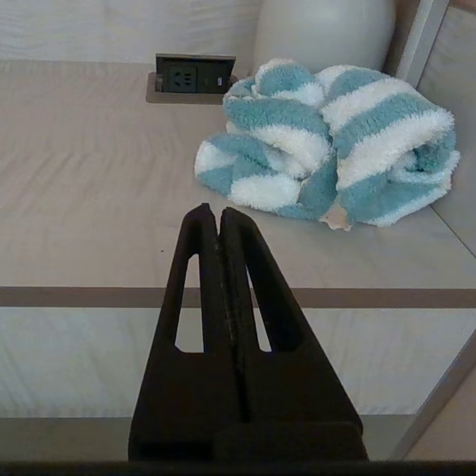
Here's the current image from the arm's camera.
Prompt: How wide does the fluffy cloth @ (334, 153) measure?
A) 13.6 centimetres B) 41.0 centimetres C) 23.6 centimetres
Response: A) 13.6 centimetres

Prompt: What's the camera depth reading for the fluffy cloth @ (334, 153)?
A) 17.7 centimetres B) 34.9 centimetres
Response: B) 34.9 centimetres

